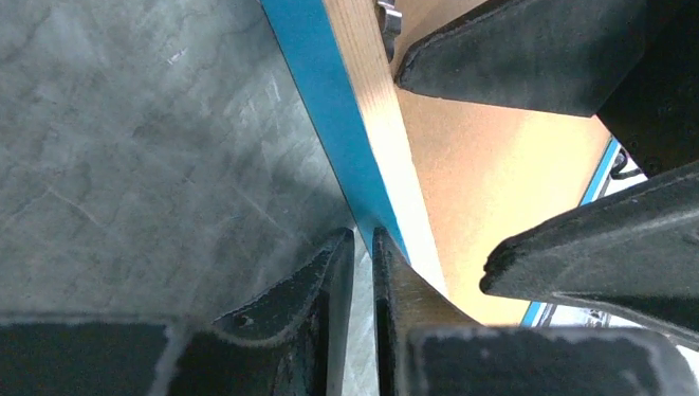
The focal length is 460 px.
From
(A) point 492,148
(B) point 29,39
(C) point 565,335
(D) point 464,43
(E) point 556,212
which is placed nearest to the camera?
(C) point 565,335

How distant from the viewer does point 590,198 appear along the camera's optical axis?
40.7cm

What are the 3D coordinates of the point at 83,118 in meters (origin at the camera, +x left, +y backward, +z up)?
(0.047, -0.083, 0.014)

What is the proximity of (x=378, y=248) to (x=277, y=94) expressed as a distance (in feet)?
0.155

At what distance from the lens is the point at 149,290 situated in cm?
10.4

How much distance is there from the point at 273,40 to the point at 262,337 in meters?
0.071

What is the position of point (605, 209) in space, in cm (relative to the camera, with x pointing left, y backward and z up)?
(-4.3, -7.4, -0.2)

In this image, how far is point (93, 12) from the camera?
0.079 meters

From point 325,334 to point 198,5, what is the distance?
0.227 feet

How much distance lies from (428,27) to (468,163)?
6.4 centimetres

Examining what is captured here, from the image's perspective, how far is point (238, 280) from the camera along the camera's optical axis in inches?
4.84

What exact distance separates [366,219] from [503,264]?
71 millimetres

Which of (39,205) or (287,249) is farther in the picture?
(287,249)

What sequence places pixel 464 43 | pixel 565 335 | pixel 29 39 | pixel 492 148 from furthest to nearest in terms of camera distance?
pixel 492 148, pixel 464 43, pixel 29 39, pixel 565 335

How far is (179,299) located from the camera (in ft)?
0.362

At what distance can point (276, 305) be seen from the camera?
0.085m

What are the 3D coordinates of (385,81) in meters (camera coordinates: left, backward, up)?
(-0.009, -0.110, 0.028)

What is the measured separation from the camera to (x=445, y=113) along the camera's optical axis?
0.162m

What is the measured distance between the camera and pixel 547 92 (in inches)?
5.38

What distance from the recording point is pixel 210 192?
0.108 metres

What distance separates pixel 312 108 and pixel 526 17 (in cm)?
6.1

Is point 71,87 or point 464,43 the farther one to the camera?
point 464,43

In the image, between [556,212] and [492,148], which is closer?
[492,148]
